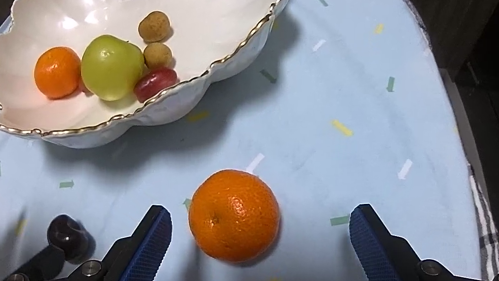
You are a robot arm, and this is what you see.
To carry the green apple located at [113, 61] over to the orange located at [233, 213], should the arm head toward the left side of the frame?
No.
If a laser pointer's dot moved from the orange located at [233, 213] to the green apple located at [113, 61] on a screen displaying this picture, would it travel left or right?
Left.
